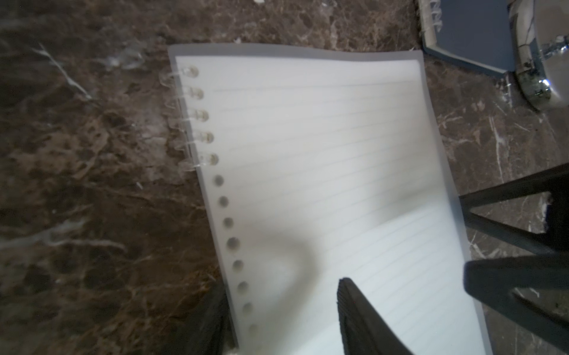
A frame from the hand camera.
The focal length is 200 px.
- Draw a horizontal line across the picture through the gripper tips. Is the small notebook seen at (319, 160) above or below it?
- Above
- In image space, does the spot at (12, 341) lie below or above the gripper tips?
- Below
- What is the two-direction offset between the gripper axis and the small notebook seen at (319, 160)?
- Right by 2.1 centimeters / up by 4.3 centimeters
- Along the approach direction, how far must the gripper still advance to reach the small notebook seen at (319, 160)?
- 4.5 centimeters
